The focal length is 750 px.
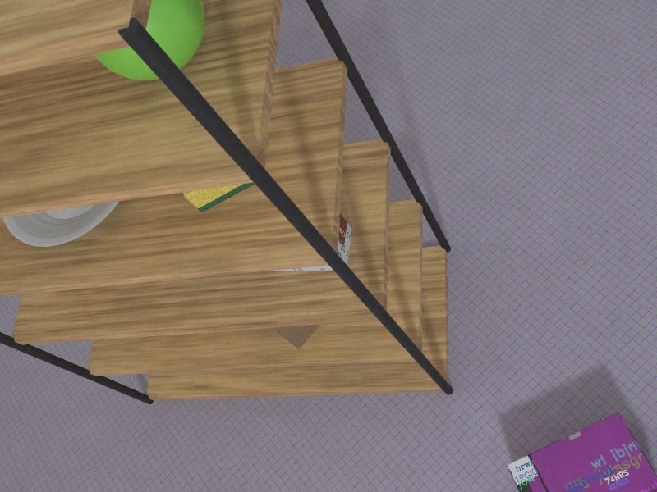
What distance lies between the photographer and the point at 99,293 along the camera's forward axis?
78.5cm

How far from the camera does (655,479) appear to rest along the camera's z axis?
0.72m

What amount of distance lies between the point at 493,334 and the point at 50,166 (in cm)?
57.3

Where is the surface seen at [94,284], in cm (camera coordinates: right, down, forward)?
(-19.6, 3.2, 62.8)

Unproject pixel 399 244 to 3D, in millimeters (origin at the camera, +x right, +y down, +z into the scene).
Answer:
(79, -1, 832)

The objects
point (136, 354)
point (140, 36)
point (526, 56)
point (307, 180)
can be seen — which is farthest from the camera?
point (526, 56)

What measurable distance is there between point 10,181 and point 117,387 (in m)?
0.50

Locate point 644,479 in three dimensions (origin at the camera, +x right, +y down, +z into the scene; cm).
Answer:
(30.2, 22.4, 71.9)

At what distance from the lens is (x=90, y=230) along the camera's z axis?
0.65m

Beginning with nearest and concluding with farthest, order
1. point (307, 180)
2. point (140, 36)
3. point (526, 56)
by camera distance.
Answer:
point (140, 36), point (307, 180), point (526, 56)

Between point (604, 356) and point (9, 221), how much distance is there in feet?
2.08

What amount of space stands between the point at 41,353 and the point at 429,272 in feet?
1.54

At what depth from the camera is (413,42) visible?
3.694 ft

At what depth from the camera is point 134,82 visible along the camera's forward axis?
0.51m

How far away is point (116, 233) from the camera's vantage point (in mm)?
635

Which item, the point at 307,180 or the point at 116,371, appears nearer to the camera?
the point at 307,180

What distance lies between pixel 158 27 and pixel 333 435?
1.980ft

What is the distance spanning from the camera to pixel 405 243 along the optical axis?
2.725ft

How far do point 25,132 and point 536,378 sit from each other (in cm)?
60.7

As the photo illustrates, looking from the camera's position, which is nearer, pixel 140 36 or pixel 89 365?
pixel 140 36

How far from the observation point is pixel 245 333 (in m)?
0.85

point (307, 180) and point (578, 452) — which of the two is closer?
point (307, 180)

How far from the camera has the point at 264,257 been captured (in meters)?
0.57
